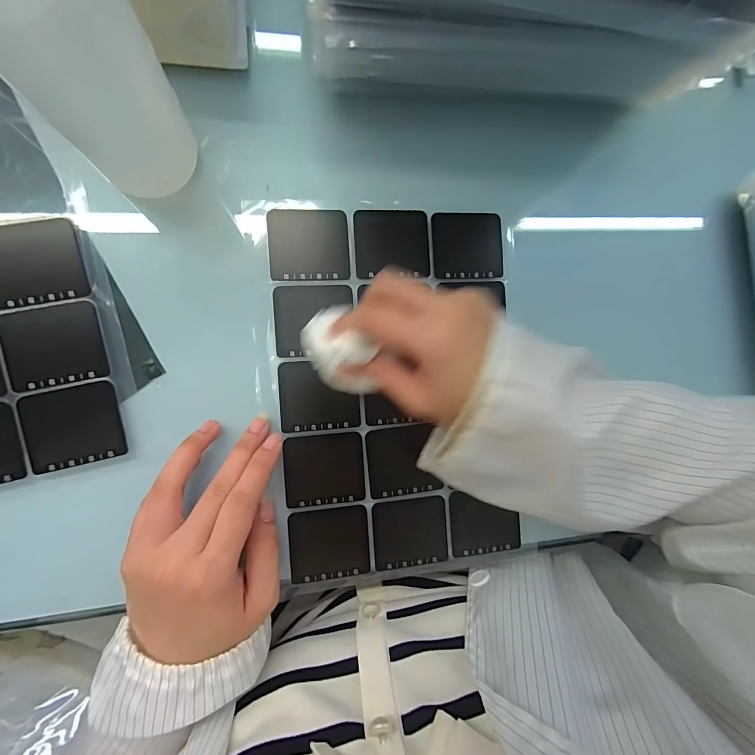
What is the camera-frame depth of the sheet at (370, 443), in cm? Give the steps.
Edge pixels: (386, 210), (402, 570)
Physical size across the line of sight ≈ 26.5 cm
Size in pixels = √((402 - 386)² + (570 - 210)²) = 360 px
Focal length ≈ 370 px
Distance from the camera = focal length × physical size / size in pixels = 370 × 26.5 / 360 = 27.2 cm
